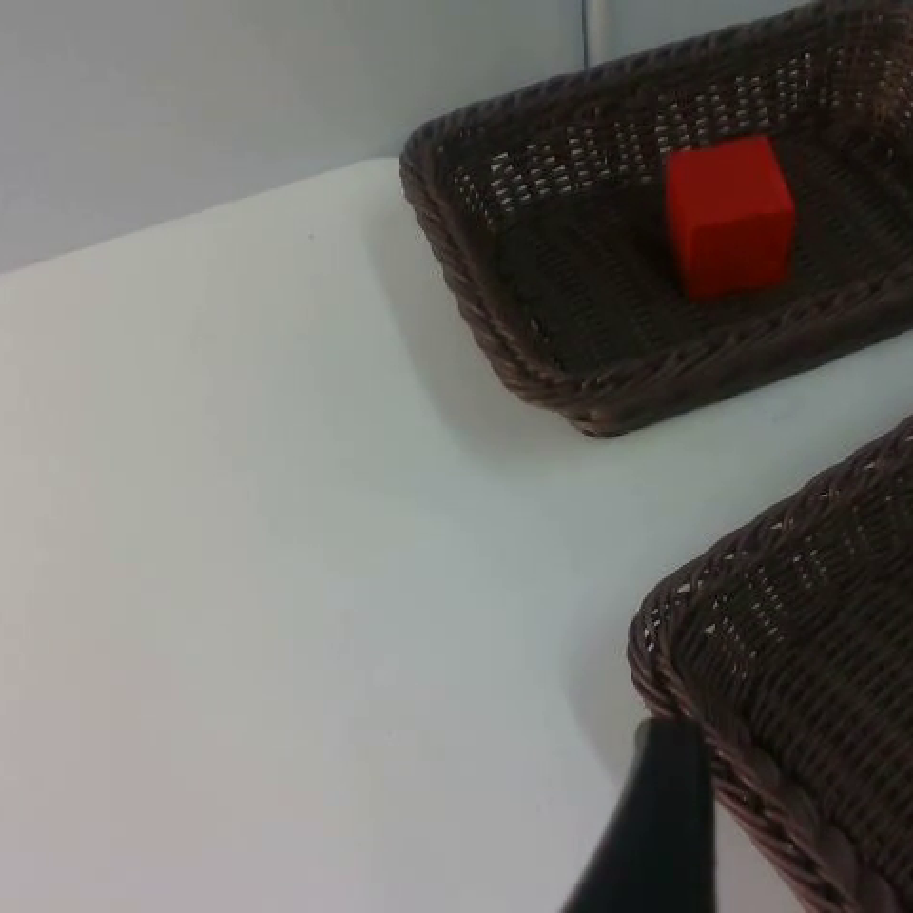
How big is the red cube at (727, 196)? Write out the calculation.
Physical size ≈ 6.8 cm
Opposite edges: (717, 145), (745, 289)
Size in pixels = √((745 - 717)² + (289 - 145)²) = 147 px
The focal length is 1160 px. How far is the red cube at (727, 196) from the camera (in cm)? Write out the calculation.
Depth = focal length × physical size / size in pixels = 1160 × 6.8 / 147 = 53.7 cm
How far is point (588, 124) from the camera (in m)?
0.587
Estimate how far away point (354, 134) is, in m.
0.639
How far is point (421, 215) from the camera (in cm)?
53.2
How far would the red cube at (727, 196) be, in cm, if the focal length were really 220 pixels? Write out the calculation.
Depth = focal length × physical size / size in pixels = 220 × 6.8 / 147 = 10.2 cm
